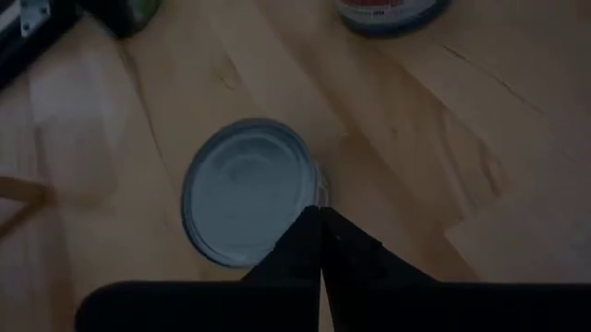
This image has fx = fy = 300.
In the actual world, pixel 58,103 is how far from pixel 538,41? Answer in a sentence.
It's about 16.9 in.

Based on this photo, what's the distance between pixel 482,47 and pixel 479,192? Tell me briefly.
Approximately 3.4 in.

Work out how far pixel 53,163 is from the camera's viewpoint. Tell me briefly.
Looks like 11.6 in.

